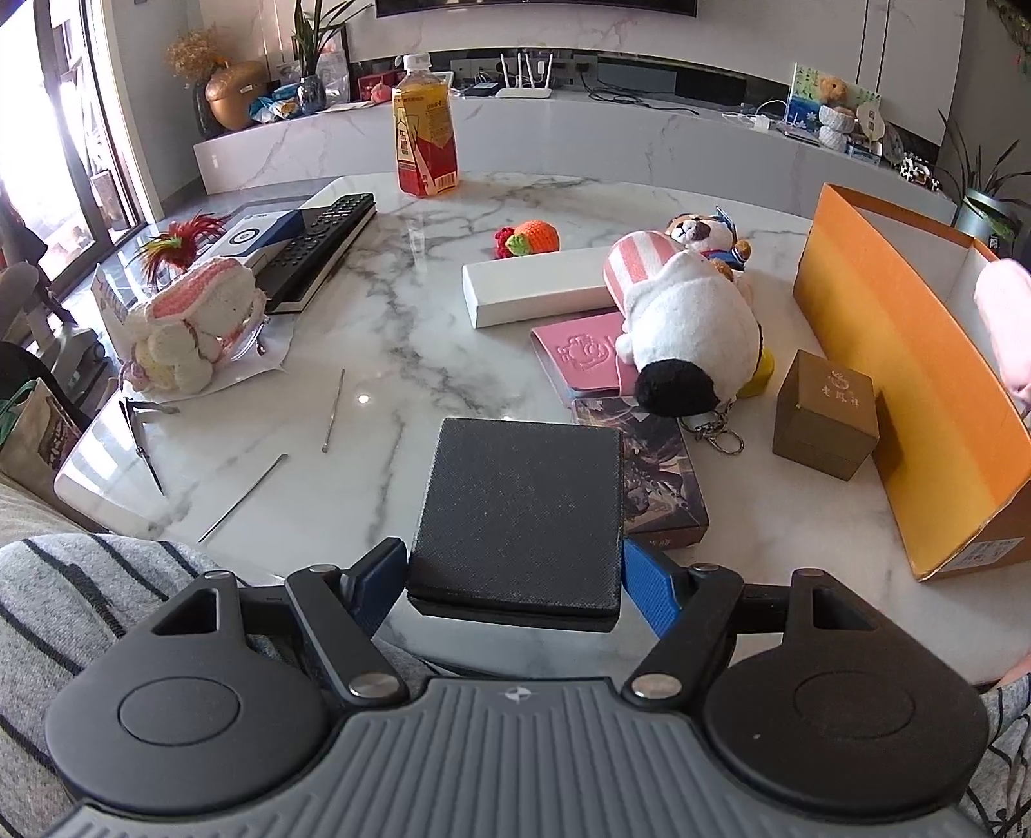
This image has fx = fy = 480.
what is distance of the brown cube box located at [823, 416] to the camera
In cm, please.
22.8 centimetres
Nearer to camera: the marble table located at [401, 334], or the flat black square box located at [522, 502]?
the flat black square box
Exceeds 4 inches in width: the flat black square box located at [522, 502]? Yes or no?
no
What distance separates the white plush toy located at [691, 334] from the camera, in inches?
8.8 inches
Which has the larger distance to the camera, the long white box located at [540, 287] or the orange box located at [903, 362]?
the long white box
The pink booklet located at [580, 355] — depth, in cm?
29.4 centimetres
